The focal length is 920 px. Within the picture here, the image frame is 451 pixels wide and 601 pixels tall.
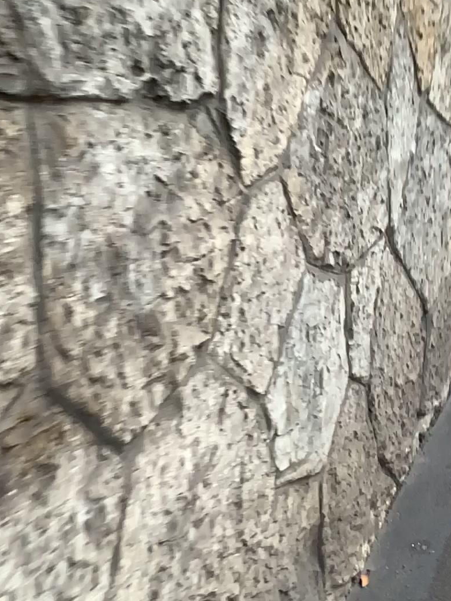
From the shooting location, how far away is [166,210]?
4.11ft

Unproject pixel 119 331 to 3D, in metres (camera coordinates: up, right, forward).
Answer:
(-0.04, -0.13, 1.16)

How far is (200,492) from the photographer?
1.40 m

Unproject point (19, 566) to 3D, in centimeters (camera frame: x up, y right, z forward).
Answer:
(-29, -23, 102)

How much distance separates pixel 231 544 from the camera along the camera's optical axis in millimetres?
1509

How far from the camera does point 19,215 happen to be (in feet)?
3.17

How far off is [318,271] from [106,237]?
728 mm

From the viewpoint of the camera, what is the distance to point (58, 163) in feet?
3.35

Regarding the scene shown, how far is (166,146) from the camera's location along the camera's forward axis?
1.24 m

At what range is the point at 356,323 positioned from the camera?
1.99 meters

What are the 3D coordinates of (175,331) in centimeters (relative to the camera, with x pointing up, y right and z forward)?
(-4, -7, 129)

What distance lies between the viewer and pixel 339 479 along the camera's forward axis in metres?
1.96

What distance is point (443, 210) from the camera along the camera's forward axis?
2548mm
